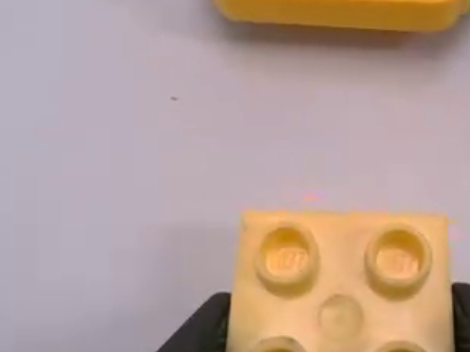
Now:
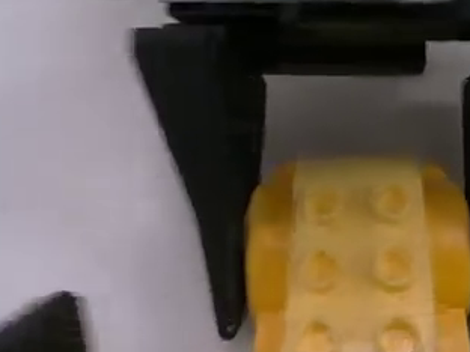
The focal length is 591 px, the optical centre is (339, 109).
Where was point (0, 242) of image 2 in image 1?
out of view
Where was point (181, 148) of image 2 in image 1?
moved
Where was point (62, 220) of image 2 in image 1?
out of view
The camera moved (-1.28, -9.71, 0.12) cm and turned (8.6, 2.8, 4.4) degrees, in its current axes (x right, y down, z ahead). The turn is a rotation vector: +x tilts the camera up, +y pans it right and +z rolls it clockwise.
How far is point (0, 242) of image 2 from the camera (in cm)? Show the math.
Same point in image 1: out of view, so can't triangulate
Depth by eye ~ 18.3 cm
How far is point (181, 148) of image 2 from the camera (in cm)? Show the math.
Same point in image 1: it moved, so can't triangulate
Depth by eye ~ 13.7 cm
